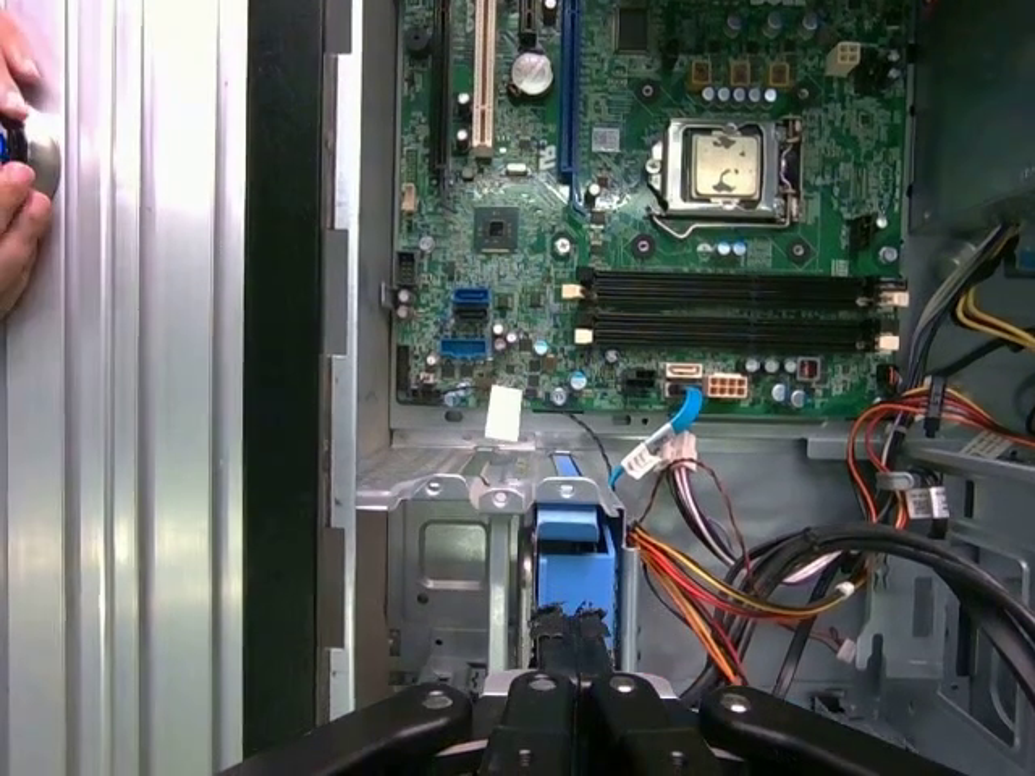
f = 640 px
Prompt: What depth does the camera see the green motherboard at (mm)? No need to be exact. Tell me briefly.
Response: 312 mm from the camera.

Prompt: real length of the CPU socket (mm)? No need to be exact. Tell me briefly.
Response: I'd put the CPU socket at 74 mm.

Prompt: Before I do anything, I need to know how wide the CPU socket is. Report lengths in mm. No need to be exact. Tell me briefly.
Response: The CPU socket: about 49 mm.

